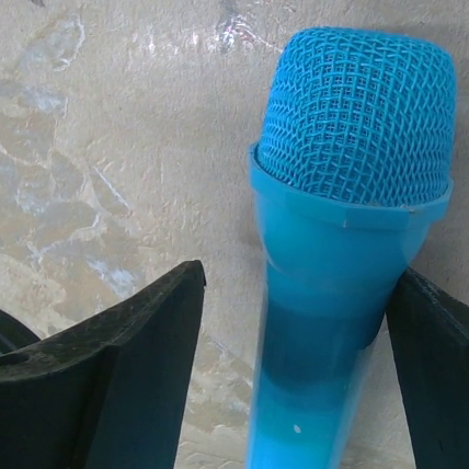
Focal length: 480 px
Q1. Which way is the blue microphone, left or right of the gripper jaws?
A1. right

